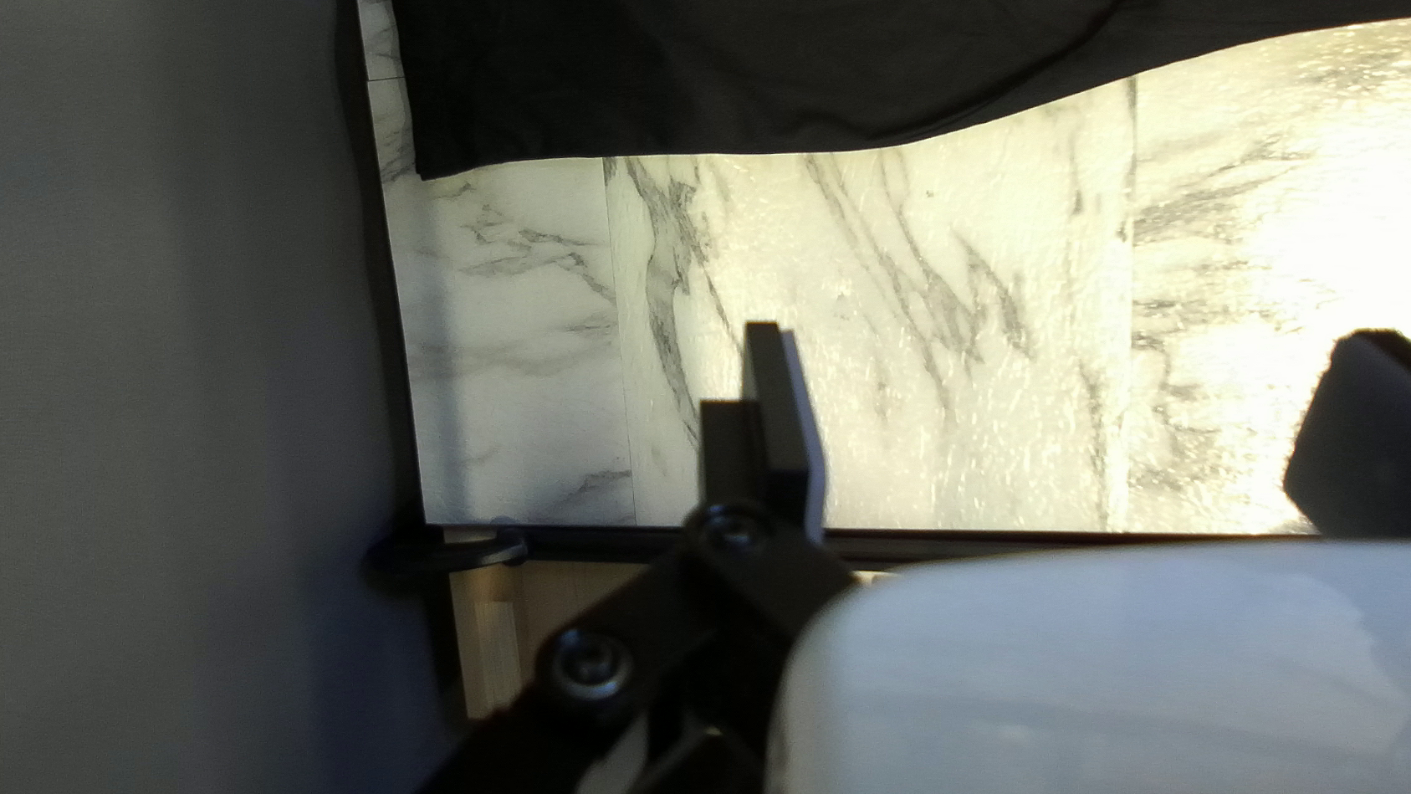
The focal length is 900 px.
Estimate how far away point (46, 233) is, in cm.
40.4
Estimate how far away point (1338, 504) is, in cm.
13.7
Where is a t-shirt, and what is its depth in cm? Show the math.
Position in the image: (866, 24)
Opposite edges: (400, 34), (1284, 34)
Apparent span = 1284 − 400 = 884 px
True span ≈ 50.5 cm
Depth = focal length × true span ÷ apparent span = 900 × 50.5 ÷ 884 = 51.4 cm
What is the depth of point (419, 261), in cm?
61.0
